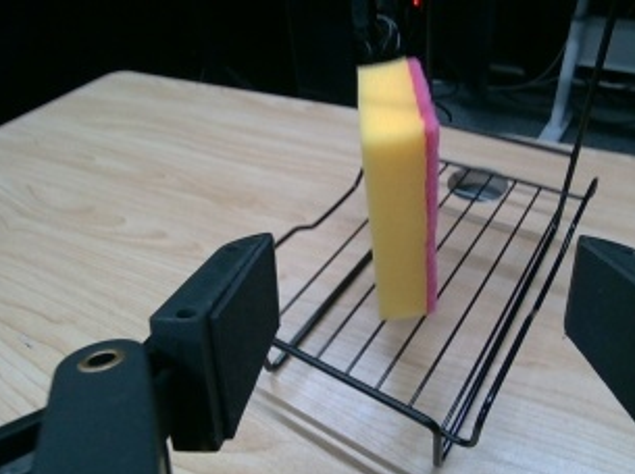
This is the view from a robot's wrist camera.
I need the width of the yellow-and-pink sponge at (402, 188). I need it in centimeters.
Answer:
2.8 cm
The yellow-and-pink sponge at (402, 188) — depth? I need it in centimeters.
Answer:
18.3 cm
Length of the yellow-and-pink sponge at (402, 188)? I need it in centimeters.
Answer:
12.8 cm
